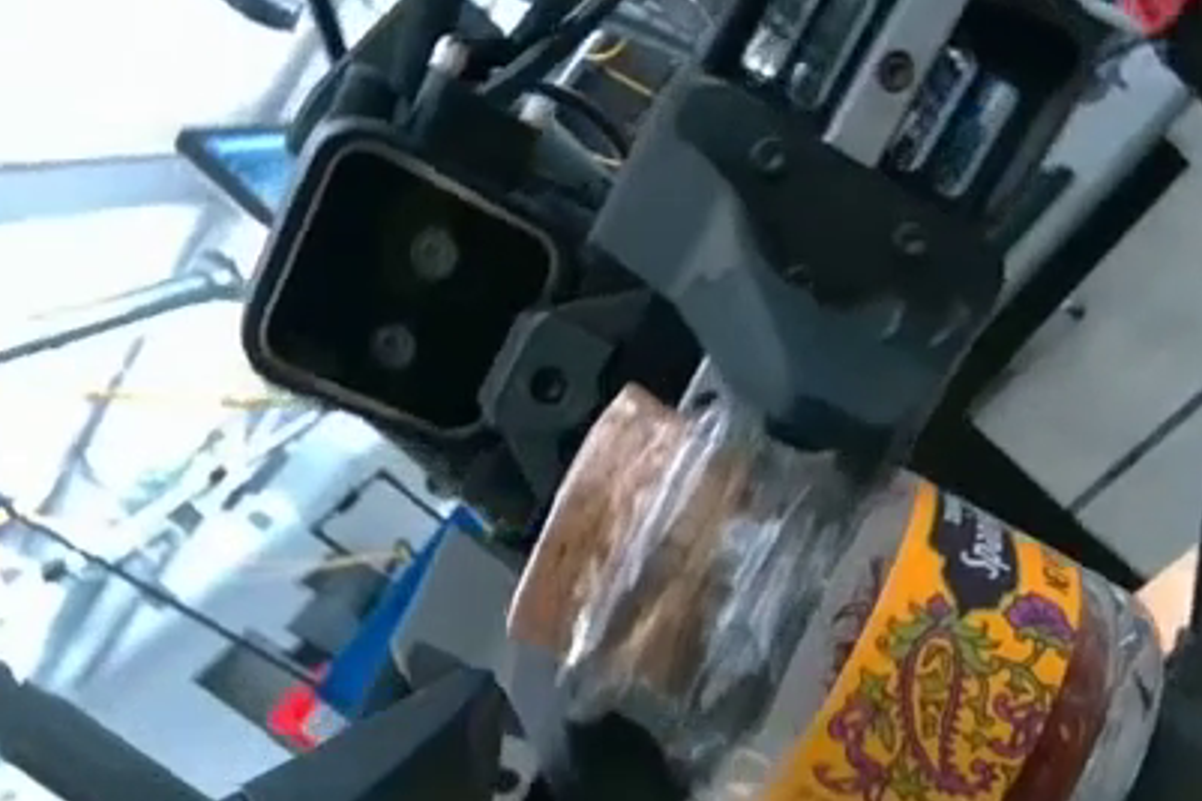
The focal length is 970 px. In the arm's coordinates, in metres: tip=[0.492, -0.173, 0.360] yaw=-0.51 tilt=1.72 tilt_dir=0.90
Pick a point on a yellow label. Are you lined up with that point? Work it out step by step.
Yellow label: at (924, 727)
Going straight down, the gripper lands at: (795, 709)
Offset right in the image: about 0.010 m
Offset up in the image: about -0.022 m
Image right, in the arm's axes = (cos(yaw), sin(yaw)) = (cos(-0.51), sin(-0.51)) = (0.873, -0.488)
Image up, in the arm's axes = (-sin(yaw), cos(yaw)) = (0.488, 0.873)
Move = offset right * image right + offset up * image up = 0.010 * (0.873, -0.488) + (-0.022) * (0.488, 0.873) = (-0.002, -0.024) m
Goal = tip + move = (0.492, -0.173) + (-0.002, -0.024) = (0.490, -0.197) m
Length of the move = sqrt((-0.002)^2 + (-0.024)^2) = 0.024 m
Lined up (within 0.02 m)? 0.024 >= 0.02, so no
